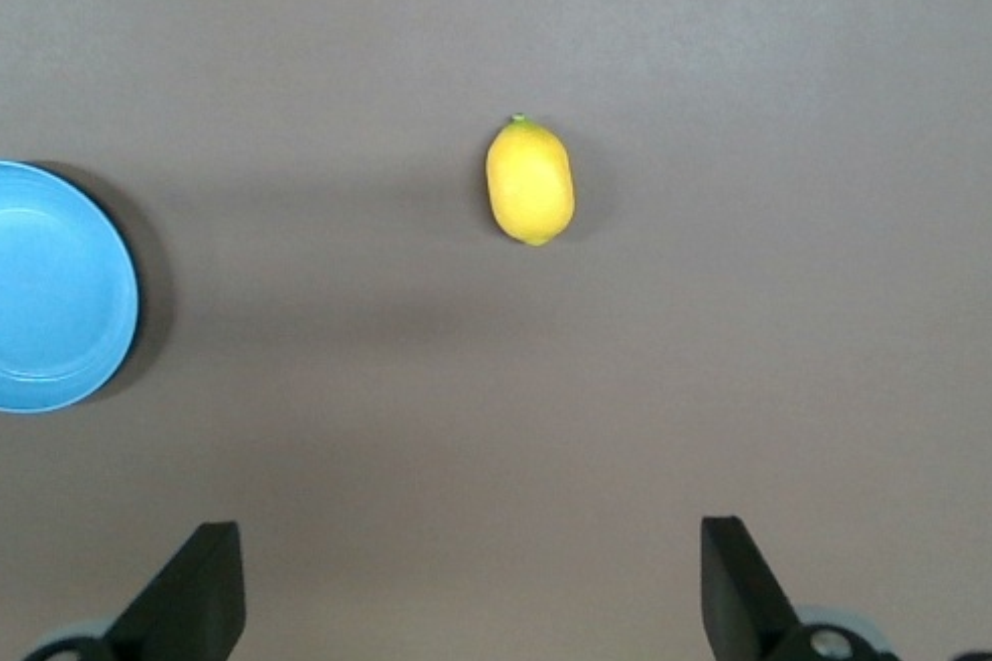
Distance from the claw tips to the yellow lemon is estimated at 0.384 m.
